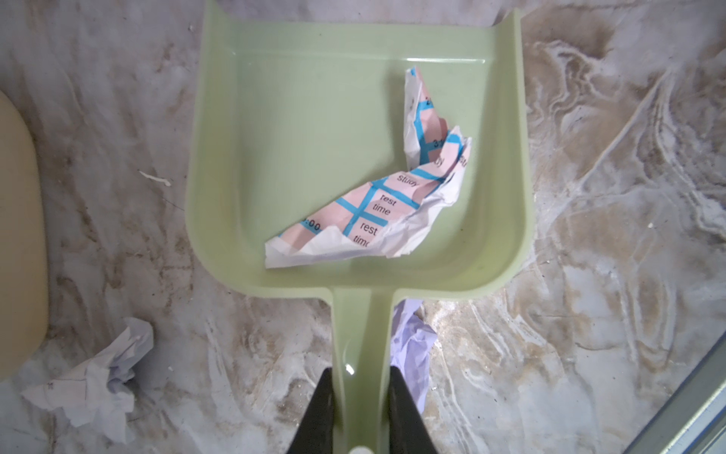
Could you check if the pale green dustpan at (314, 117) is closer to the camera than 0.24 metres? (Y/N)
Y.
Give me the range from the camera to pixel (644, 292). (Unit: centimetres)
13.3 centimetres.
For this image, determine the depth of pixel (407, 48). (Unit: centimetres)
12.1 centimetres.
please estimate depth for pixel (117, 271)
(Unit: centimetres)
15.4 centimetres.
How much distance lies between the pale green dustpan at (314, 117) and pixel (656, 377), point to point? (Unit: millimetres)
226 millimetres.
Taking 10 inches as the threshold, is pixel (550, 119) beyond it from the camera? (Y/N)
N.
